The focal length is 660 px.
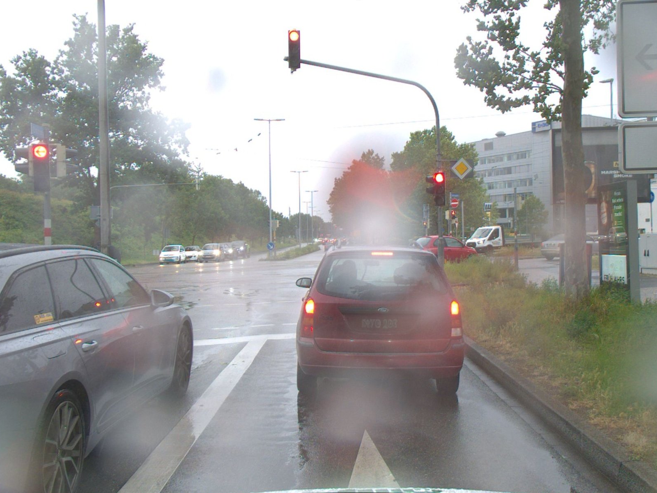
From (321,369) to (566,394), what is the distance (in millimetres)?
2296

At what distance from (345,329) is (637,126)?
141 inches

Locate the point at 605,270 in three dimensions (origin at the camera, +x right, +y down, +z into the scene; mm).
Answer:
(2934, 243, 6909)

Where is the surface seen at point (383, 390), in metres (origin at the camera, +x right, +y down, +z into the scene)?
(0.50, 1.25, 6.03)

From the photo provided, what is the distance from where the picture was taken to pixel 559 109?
6.94 m

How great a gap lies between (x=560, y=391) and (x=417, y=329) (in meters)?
1.52

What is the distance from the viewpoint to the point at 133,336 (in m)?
5.00

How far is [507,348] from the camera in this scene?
8631 mm

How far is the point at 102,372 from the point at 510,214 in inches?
182

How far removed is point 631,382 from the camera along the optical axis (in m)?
6.05

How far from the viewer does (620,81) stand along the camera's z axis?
22.1ft

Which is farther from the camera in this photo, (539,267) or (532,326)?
(532,326)

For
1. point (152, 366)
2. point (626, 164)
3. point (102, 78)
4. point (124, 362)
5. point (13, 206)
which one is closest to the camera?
point (124, 362)

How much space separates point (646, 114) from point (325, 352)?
4.02m

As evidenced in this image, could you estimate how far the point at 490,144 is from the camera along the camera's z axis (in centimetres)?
712

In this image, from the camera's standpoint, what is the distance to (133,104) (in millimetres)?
66163

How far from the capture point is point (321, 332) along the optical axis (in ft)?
19.9

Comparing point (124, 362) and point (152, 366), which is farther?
point (152, 366)

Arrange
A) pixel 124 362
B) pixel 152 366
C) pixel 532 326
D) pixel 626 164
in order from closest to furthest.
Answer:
pixel 124 362 → pixel 152 366 → pixel 626 164 → pixel 532 326

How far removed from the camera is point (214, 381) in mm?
7190

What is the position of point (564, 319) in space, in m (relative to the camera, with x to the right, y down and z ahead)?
(3.59, 1.06, 9.96)

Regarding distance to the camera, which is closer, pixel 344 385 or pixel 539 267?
pixel 344 385

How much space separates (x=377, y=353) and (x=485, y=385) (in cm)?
174
